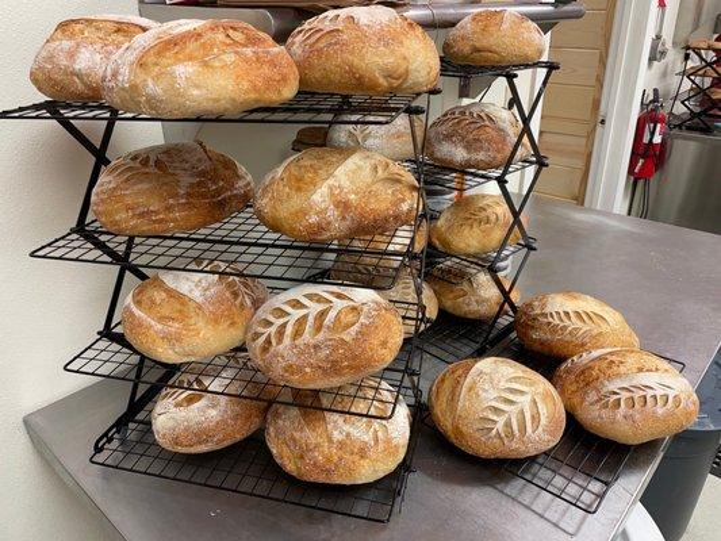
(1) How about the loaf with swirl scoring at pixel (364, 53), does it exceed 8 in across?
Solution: Nope.
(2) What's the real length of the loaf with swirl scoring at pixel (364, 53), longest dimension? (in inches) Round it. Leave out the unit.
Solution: 9
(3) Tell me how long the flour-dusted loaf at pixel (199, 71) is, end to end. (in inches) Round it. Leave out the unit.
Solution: 10
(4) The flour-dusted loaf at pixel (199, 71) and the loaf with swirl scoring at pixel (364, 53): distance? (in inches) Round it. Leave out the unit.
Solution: 9
